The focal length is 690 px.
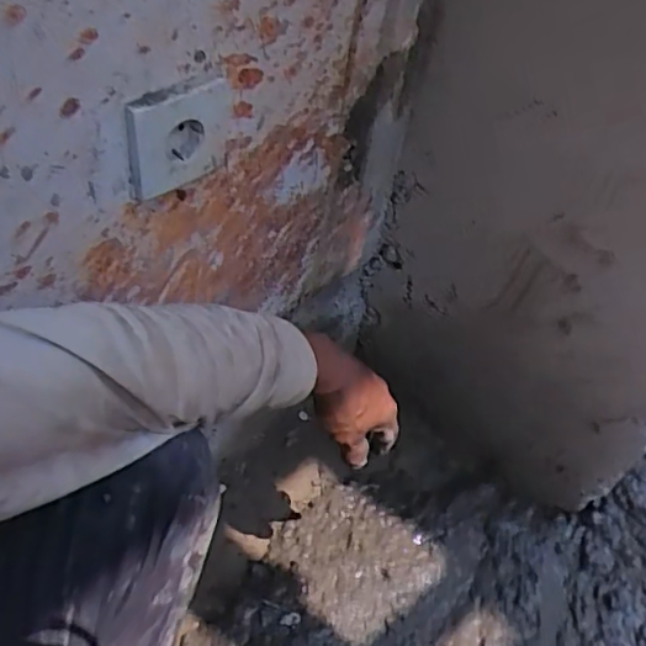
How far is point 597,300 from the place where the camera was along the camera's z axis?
735 millimetres

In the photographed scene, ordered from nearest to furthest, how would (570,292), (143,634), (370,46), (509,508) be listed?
(143,634), (370,46), (570,292), (509,508)

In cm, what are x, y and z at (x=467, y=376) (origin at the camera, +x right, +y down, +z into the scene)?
(20.3, 7.5, 96.6)

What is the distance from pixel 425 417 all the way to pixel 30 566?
74.0 centimetres

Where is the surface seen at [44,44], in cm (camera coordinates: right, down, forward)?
(-17.5, -17.5, 43.5)

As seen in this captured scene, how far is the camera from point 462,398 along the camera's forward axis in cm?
100.3

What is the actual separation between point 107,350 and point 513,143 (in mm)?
499

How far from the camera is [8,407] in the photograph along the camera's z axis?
322mm

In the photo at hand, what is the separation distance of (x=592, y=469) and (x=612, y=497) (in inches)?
2.90

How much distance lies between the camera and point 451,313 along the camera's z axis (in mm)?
904

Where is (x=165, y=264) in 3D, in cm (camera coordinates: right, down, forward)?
(-14.7, -5.5, 64.6)

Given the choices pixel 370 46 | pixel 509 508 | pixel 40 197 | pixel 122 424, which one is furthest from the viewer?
pixel 509 508

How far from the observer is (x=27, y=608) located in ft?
1.311

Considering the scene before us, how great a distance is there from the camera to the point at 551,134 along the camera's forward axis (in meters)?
0.684

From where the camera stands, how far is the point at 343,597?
2.768ft

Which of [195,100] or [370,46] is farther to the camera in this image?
[370,46]

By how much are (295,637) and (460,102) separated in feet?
2.070

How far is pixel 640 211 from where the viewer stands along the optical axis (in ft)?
2.131

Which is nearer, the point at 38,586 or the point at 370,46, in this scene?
the point at 38,586

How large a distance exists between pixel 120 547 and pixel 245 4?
1.307 ft

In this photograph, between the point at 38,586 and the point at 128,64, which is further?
the point at 128,64

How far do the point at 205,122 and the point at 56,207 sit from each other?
0.135 meters

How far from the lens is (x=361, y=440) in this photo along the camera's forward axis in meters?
0.633
